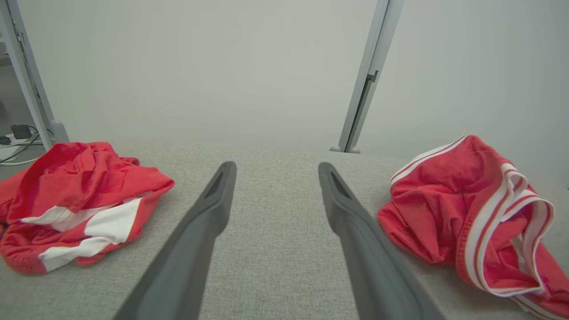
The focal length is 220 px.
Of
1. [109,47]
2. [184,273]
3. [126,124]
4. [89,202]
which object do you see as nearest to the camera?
[184,273]

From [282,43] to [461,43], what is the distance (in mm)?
519

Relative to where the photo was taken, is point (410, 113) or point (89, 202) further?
point (410, 113)

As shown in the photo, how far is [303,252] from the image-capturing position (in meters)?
0.23

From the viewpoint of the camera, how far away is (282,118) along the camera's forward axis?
2.353ft

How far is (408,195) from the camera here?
24.1 centimetres

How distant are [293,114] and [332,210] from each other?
64.6 centimetres

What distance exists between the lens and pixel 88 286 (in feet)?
0.59

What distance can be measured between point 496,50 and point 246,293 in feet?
2.96

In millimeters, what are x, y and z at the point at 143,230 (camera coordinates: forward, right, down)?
(232, -151, 83)

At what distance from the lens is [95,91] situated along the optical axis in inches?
26.33

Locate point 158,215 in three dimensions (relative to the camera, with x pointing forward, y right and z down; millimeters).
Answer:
(251, -146, 72)

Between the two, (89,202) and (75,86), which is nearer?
(89,202)

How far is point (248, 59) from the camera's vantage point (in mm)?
631

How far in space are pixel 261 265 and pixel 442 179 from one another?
21.1cm

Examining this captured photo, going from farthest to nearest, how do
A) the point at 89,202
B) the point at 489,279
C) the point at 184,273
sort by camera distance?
the point at 89,202 → the point at 489,279 → the point at 184,273

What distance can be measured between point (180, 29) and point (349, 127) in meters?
0.59

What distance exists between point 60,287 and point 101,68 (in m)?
0.69

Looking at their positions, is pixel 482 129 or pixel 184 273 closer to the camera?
pixel 184 273

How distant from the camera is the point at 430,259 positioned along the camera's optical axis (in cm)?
21.3

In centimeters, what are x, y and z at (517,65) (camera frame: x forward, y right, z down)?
(63.7, 72.4, -27.3)

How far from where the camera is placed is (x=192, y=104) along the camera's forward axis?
69.1 cm

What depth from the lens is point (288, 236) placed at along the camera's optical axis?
0.24 m
